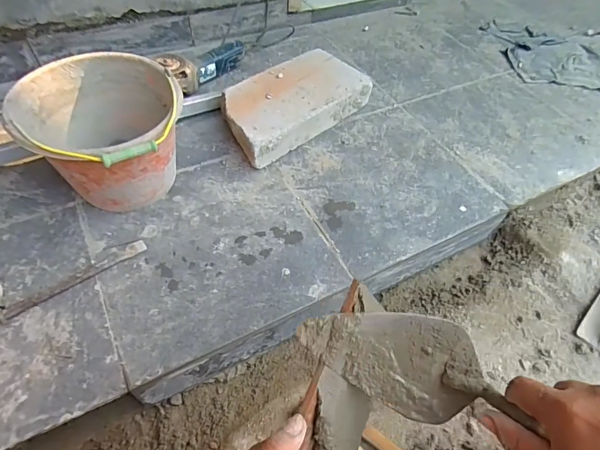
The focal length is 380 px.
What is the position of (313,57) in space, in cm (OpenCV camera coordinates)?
(3.5, -44.5, 101.3)

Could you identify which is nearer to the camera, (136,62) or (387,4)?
(136,62)

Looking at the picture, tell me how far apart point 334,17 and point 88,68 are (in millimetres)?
876

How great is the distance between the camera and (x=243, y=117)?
0.822 metres

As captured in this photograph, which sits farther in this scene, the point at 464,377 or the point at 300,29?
the point at 300,29

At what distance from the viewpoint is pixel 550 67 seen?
3.988ft

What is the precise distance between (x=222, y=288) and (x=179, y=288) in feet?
0.245

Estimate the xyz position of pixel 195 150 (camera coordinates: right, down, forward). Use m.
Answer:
(-0.239, -0.170, 0.864)

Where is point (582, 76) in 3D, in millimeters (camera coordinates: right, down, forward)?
(895, -471, 1209)

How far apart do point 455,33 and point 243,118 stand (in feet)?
3.075

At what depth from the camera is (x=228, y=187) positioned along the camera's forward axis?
0.804 meters

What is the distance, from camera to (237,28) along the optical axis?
3.836ft

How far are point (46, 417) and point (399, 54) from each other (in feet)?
4.121

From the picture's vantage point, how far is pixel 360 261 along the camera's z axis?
71.0 centimetres

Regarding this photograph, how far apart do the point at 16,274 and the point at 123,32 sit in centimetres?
71.8

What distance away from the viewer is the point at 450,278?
0.824 metres

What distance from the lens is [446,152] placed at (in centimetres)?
92.6

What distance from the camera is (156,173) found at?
700 millimetres

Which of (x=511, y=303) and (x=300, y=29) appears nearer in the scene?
(x=511, y=303)

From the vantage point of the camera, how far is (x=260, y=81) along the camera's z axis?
0.910 meters

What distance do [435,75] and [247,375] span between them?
1002 mm

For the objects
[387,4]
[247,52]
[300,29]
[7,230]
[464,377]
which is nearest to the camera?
[464,377]

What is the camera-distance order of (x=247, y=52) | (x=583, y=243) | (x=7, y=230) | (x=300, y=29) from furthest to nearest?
1. (x=300, y=29)
2. (x=247, y=52)
3. (x=583, y=243)
4. (x=7, y=230)
